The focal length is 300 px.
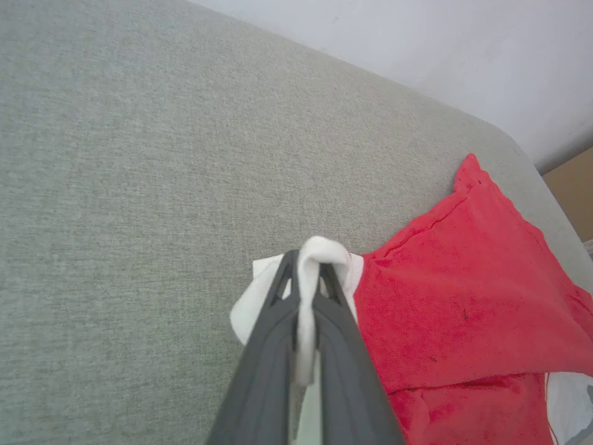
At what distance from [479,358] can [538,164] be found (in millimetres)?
1062

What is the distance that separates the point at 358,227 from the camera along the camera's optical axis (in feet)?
0.740

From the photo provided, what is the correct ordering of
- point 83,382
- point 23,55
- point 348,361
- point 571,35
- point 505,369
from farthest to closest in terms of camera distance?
point 571,35 → point 505,369 → point 23,55 → point 83,382 → point 348,361

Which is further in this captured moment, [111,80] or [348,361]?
[111,80]

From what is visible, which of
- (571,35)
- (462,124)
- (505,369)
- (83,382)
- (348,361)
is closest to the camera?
(348,361)

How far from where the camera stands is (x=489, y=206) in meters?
0.313

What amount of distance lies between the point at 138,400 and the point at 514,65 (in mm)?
809

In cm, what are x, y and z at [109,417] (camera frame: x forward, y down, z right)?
(12.7, 7.9, -7.6)

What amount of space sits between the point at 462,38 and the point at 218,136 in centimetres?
55.4

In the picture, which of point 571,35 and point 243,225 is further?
point 571,35

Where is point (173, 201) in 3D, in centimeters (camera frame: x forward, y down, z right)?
(17.4, -1.2, -6.8)

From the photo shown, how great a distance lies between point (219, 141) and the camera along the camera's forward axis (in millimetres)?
209

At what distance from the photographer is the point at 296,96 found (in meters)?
0.277

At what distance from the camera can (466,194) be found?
0.302 meters

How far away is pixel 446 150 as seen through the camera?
36.2 centimetres

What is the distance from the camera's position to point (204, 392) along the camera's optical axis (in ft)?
0.476

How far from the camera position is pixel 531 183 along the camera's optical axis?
463 mm

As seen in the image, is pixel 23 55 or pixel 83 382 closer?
pixel 83 382

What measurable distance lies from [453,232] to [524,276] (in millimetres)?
88

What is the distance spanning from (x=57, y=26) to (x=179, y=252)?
0.187 m

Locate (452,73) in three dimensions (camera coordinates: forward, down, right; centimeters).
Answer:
(59.8, -30.8, 32.2)

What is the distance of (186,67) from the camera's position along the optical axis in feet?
0.777

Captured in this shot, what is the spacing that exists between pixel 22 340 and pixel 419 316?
0.211m
